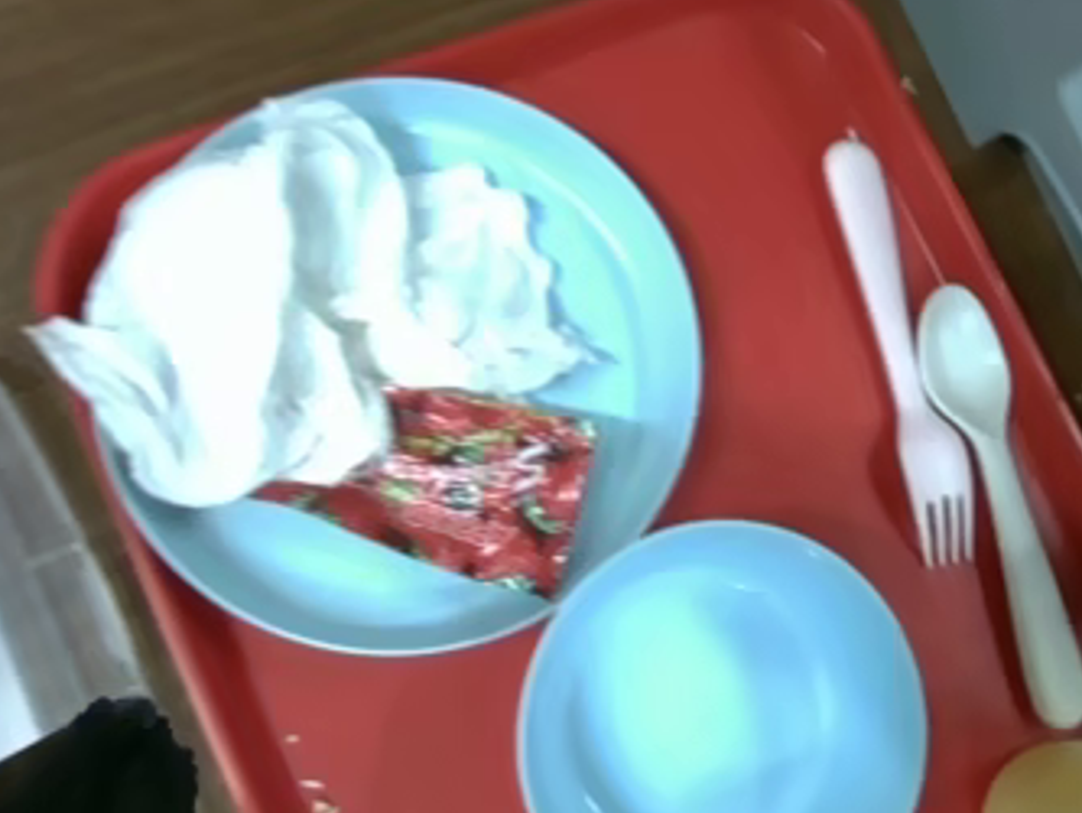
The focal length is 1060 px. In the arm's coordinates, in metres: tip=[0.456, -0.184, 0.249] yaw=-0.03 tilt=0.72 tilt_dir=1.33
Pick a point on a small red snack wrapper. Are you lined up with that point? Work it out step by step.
Small red snack wrapper: pixel (472, 492)
Going straight down, the gripper lands at: (551, 675)
Gap right in the image ~ -0.026 m
Gap up in the image ~ 0.053 m
Image right, in the arm's axes = (cos(yaw), sin(yaw)) = (cos(-0.03), sin(-0.03)) = (1.000, -0.030)
Image up, in the arm's axes = (-sin(yaw), cos(yaw)) = (0.030, 1.000)
Move = gap right * image right + gap up * image up = -0.026 * (1.000, -0.030) + 0.053 * (0.030, 1.000) = (-0.024, 0.054) m
New position = tip + move = (0.456, -0.184) + (-0.024, 0.054) = (0.432, -0.130) m
Distance to move = sqrt((-0.024)**2 + 0.054**2) = 0.059 m
Lined up (within 0.02 m)? 0.059 >= 0.02, so no
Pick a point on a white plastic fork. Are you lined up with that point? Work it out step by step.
White plastic fork: pixel (927, 443)
Going straight down, the gripper lands at: (551, 675)
Gap right in the image ~ 0.129 m
Gap up in the image ~ 0.077 m
Image right, in the arm's axes = (cos(yaw), sin(yaw)) = (cos(-0.03), sin(-0.03)) = (1.000, -0.030)
Image up, in the arm's axes = (-sin(yaw), cos(yaw)) = (0.030, 1.000)
Move = gap right * image right + gap up * image up = 0.129 * (1.000, -0.030) + 0.077 * (0.030, 1.000) = (0.131, 0.073) m
New position = tip + move = (0.456, -0.184) + (0.131, 0.073) = (0.587, -0.111) m
Distance to move = sqrt(0.131**2 + 0.073**2) = 0.150 m
Lined up (within 0.02 m)? 0.150 >= 0.02, so no
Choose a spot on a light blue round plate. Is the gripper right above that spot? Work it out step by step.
Light blue round plate: pixel (726, 733)
Going straight down, the gripper lands at: (551, 675)
Gap right in the image ~ 0.060 m
Gap up in the image ~ -0.019 m
Image right, in the arm's axes = (cos(yaw), sin(yaw)) = (cos(-0.03), sin(-0.03)) = (1.000, -0.030)
Image up, in the arm's axes = (-sin(yaw), cos(yaw)) = (0.030, 1.000)
Move = gap right * image right + gap up * image up = 0.060 * (1.000, -0.030) + (-0.019) * (0.030, 1.000) = (0.059, -0.021) m
New position = tip + move = (0.456, -0.184) + (0.059, -0.021) = (0.515, -0.205) m
Distance to move = sqrt(0.059**2 + (-0.021)**2) = 0.063 m
Lined up (within 0.02 m)? 0.063 >= 0.02, so no
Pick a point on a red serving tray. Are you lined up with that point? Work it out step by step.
Red serving tray: pixel (716, 66)
Going straight down, the gripper lands at: (551, 675)
Gap right in the image ~ 0.054 m
Gap up in the image ~ 0.217 m
Image right, in the arm's axes = (cos(yaw), sin(yaw)) = (cos(-0.03), sin(-0.03)) = (1.000, -0.030)
Image up, in the arm's axes = (-sin(yaw), cos(yaw)) = (0.030, 1.000)
Move = gap right * image right + gap up * image up = 0.054 * (1.000, -0.030) + 0.217 * (0.030, 1.000) = (0.061, 0.215) m
New position = tip + move = (0.456, -0.184) + (0.061, 0.215) = (0.517, 0.031) m
Distance to move = sqrt(0.061**2 + 0.215**2) = 0.223 m
Lined up (within 0.02 m)? 0.223 >= 0.02, so no
